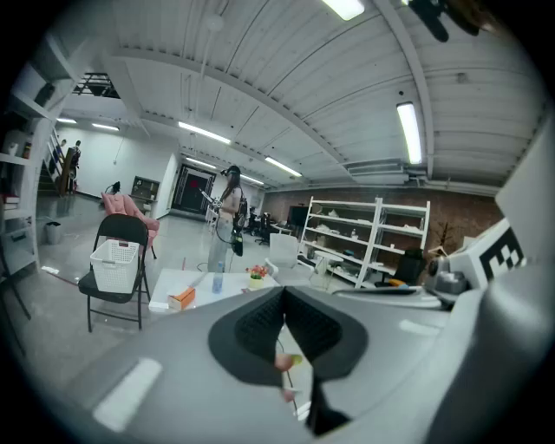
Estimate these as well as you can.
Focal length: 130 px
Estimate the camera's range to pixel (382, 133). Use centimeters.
169.0 cm.
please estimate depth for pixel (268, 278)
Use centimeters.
125.1 cm.
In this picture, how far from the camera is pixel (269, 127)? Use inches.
96.6 in.
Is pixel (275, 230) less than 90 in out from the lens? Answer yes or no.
No.
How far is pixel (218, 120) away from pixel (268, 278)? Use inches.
131.1 in.
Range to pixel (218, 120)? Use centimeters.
232.5 cm.
